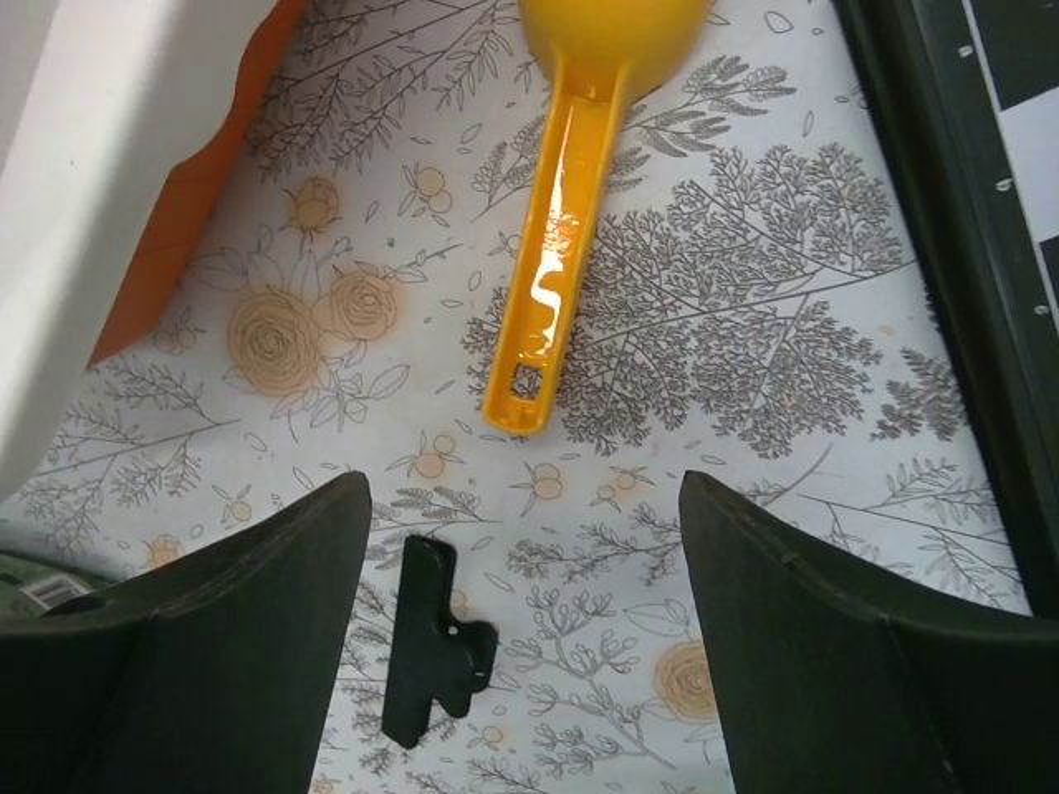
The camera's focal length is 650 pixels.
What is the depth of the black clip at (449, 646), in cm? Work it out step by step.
Actual span ≈ 4.5 cm
Edge pixels: (392, 639), (493, 652)
Apparent span = sqrt((493 - 392)^2 + (652 - 639)^2) = 102 px
Depth = focal length * actual span / apparent span = 650 * 4.5 / 102 = 28.7 cm
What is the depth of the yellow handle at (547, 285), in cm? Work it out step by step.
Actual span ≈ 11.1 cm
Edge pixels: (515, 434), (592, 85)
Apparent span = sqrt((592 - 515)^2 + (434 - 85)^2) = 357 px
Depth = focal length * actual span / apparent span = 650 * 11.1 / 357 = 20.2 cm
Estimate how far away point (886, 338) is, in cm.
21.9
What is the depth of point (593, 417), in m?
0.243
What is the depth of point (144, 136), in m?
0.131
